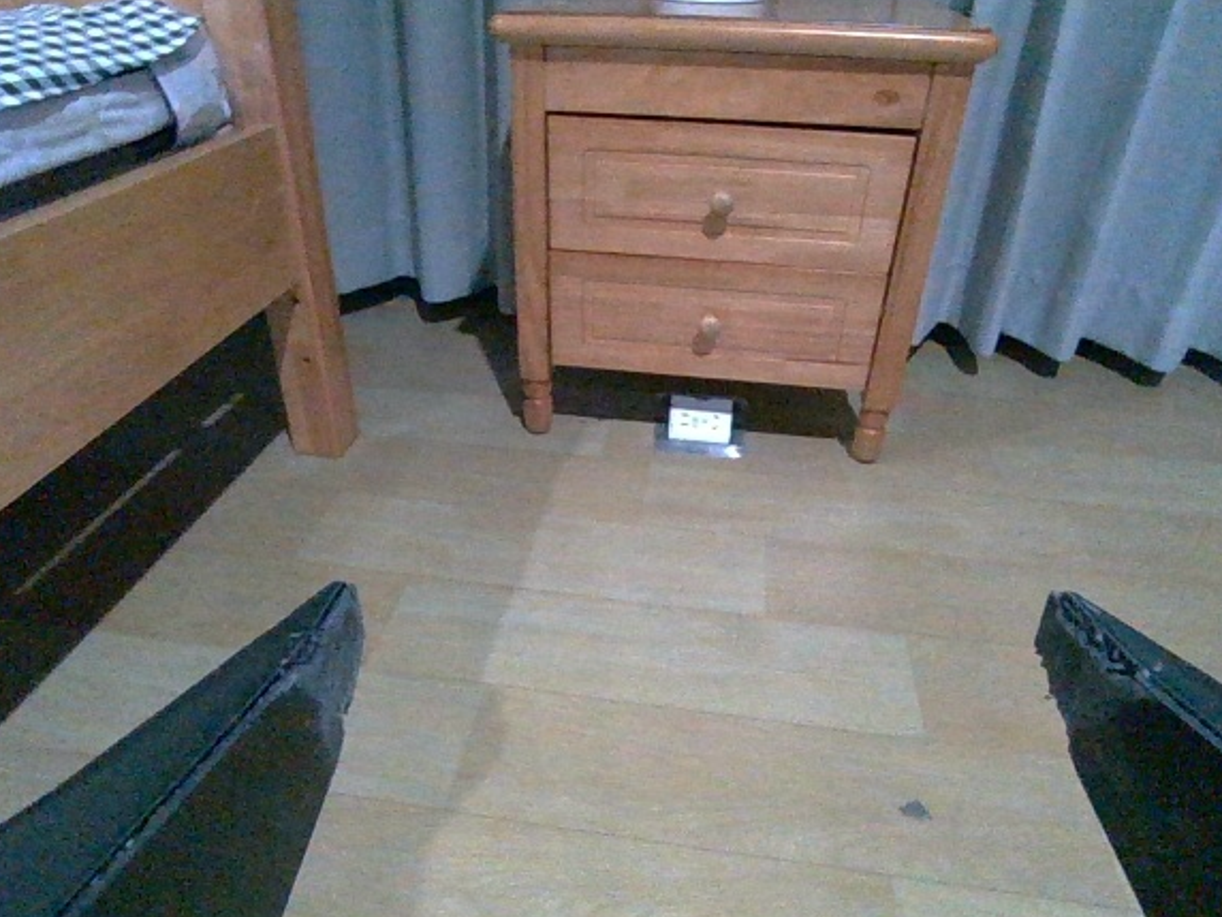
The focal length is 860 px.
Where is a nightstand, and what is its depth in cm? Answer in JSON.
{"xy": [733, 167], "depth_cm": 86.5}
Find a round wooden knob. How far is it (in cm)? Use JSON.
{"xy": [710, 328], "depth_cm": 94.6}
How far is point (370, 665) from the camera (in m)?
0.772
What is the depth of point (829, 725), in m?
0.720
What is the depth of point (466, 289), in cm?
127.5
